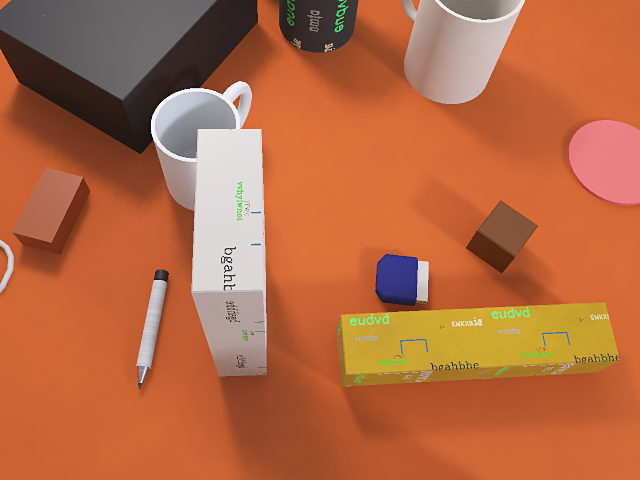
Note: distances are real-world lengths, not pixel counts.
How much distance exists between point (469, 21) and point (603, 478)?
0.363 m

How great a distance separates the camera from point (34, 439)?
0.473m

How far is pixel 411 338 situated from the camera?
482 millimetres

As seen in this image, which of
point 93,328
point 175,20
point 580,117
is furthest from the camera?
point 580,117

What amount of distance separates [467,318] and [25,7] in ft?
1.419

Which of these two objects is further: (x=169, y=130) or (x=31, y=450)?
(x=169, y=130)

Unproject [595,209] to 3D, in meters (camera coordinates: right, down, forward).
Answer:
(0.243, -0.027, 0.583)

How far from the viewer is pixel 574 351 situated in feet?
1.595

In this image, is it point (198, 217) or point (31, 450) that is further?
point (31, 450)

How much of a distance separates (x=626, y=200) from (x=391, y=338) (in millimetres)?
264

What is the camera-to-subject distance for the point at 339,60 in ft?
2.082

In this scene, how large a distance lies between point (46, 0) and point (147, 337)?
0.291 m

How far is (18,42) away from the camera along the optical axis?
52.8cm

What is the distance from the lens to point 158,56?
527mm

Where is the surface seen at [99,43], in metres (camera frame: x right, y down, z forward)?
(-0.177, -0.157, 0.529)

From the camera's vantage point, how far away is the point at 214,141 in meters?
0.372

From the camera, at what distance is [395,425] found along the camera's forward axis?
0.493m
